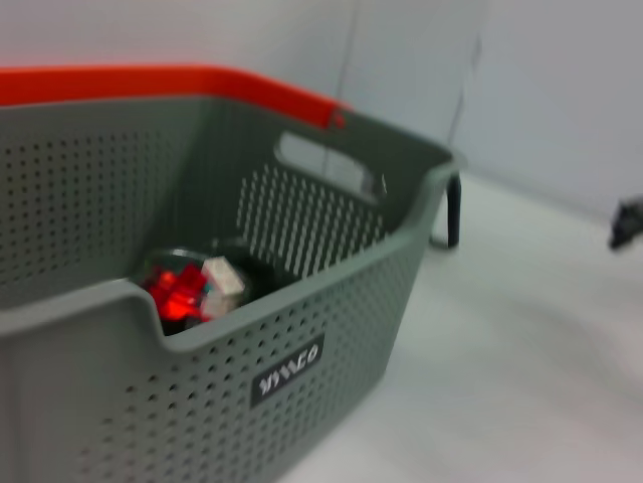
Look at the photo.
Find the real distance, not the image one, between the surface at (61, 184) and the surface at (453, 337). Roughly 0.359 m.
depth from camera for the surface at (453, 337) About 0.568 m from the camera.
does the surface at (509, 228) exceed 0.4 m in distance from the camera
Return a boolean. true
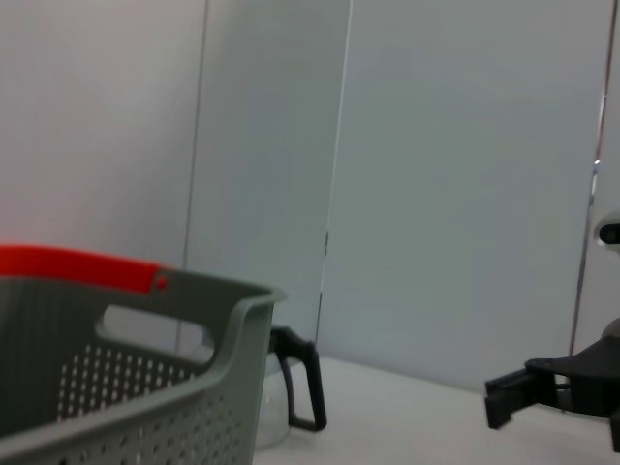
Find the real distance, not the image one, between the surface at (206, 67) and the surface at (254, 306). Roughly 0.406 m.
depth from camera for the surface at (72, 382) About 0.465 m from the camera.
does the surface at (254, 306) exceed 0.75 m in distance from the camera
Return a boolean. false
